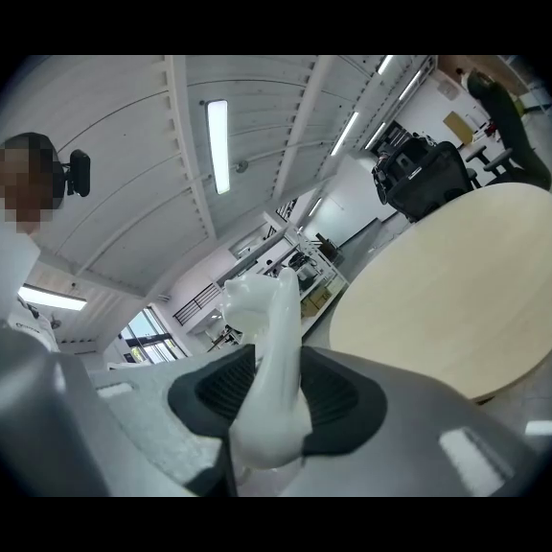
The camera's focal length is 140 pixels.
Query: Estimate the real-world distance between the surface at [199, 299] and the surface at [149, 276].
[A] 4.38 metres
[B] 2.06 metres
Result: A
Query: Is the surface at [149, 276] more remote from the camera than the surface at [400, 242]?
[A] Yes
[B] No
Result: A
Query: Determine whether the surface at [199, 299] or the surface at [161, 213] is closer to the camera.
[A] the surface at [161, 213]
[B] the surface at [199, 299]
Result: A
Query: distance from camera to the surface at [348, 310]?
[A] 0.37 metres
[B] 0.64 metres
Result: B
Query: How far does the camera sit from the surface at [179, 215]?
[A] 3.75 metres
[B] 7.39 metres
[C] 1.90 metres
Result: C
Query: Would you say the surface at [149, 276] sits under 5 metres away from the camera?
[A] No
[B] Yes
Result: B
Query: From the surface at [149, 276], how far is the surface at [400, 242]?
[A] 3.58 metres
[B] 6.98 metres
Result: A
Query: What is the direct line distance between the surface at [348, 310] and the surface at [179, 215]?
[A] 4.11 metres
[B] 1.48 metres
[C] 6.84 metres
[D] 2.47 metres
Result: D
